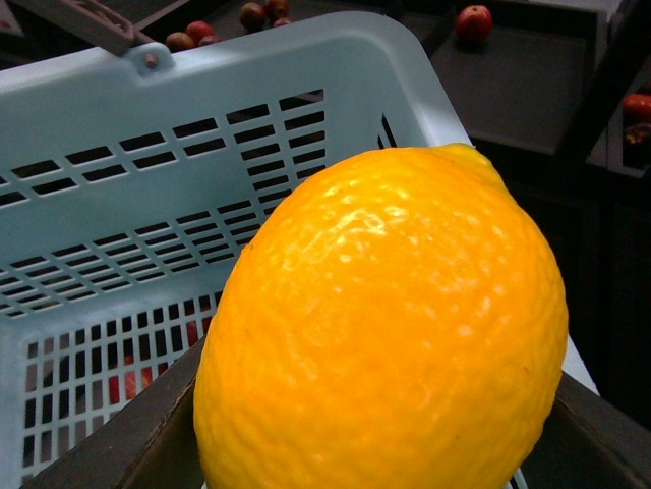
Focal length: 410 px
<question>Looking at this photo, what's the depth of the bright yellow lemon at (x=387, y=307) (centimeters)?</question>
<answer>5.9 cm.</answer>
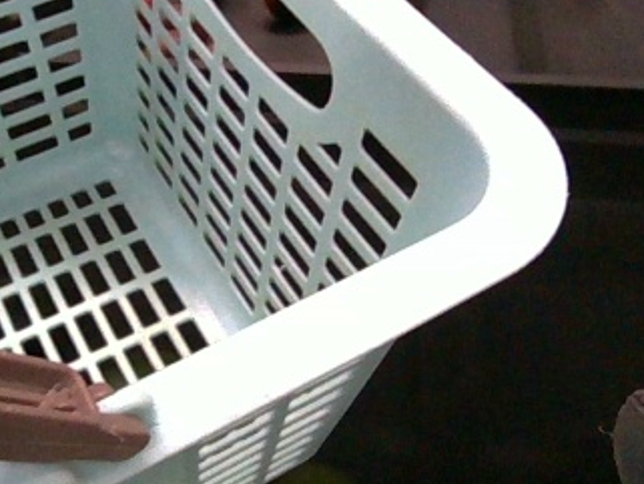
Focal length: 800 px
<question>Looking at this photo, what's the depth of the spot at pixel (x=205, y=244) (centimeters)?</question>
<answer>39.1 cm.</answer>
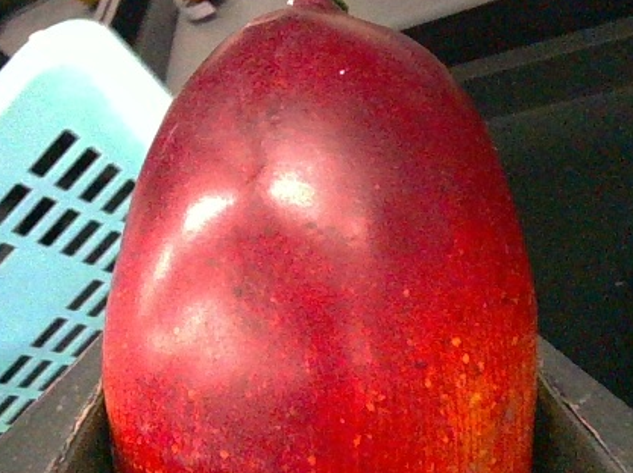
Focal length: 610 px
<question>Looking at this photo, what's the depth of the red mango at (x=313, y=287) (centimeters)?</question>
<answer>6.5 cm.</answer>
